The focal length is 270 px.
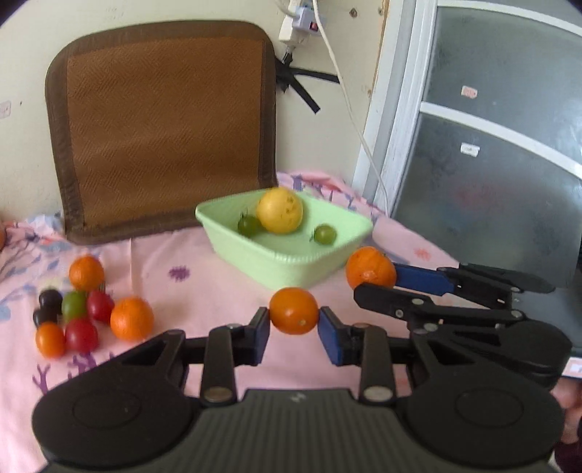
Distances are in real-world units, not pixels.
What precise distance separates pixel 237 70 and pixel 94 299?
1.294 feet

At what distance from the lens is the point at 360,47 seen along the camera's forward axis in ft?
1.58

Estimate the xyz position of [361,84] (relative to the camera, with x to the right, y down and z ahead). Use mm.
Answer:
(150, -390, 540)

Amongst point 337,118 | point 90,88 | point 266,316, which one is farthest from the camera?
point 337,118

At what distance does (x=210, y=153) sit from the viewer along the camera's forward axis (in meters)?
0.42

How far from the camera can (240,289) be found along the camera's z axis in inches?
10.65

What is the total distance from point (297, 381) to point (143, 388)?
15.1 cm

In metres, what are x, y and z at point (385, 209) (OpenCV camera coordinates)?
(0.196, -0.090, 0.581)

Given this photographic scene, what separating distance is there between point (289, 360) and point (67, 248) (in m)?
0.34

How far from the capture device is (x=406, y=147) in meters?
0.54

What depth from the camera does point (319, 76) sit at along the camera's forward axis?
18.68 inches

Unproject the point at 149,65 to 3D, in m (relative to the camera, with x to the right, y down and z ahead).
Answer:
(-0.221, -0.276, 0.289)

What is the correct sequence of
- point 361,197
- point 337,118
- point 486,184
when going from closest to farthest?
point 486,184
point 337,118
point 361,197

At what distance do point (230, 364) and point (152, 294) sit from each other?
0.674 feet

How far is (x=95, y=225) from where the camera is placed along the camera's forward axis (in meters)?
0.33

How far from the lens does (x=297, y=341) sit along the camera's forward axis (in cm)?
22.2

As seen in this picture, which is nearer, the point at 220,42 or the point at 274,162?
the point at 220,42

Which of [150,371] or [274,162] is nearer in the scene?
[150,371]

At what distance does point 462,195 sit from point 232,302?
47.8cm

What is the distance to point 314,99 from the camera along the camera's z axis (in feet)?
1.64

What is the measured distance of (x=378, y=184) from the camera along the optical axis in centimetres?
64.9

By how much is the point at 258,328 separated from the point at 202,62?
41.4 cm

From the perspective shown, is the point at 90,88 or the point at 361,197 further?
the point at 361,197
